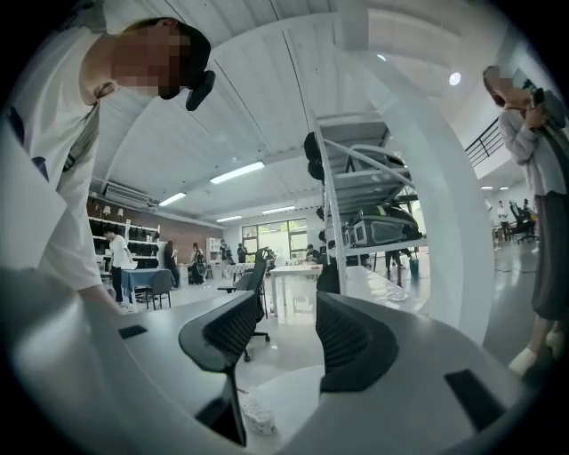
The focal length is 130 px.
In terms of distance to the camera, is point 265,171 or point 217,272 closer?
point 265,171

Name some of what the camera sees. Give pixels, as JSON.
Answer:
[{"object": "container", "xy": [259, 416]}]

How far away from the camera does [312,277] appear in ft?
13.108

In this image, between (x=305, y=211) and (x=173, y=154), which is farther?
(x=305, y=211)

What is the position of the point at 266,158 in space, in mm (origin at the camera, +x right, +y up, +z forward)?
(-369, 1265, 2317)

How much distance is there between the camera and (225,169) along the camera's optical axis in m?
2.514

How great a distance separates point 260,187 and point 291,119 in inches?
80.92

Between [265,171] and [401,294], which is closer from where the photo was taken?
[401,294]

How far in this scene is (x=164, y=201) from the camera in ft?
8.747

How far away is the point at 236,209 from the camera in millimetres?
4241

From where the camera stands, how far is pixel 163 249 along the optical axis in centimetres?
305.1

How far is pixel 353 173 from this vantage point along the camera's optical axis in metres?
0.674

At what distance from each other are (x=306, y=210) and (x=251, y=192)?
183.4 centimetres

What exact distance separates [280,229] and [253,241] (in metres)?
0.967

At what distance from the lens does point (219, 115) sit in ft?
4.496

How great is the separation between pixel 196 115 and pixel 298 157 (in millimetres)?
1706

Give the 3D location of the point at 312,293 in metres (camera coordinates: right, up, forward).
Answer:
(0.579, -1.478, 2.747)

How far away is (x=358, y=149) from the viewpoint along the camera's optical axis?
0.694m
